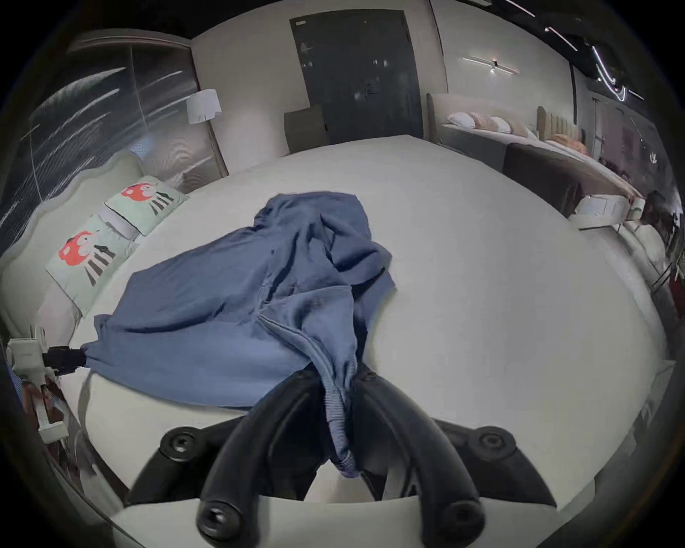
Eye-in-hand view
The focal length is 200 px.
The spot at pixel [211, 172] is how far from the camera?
199.7 cm
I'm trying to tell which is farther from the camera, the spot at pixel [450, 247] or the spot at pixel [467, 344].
the spot at pixel [450, 247]
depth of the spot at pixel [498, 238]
23.7 cm
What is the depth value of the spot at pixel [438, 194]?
35.5 cm
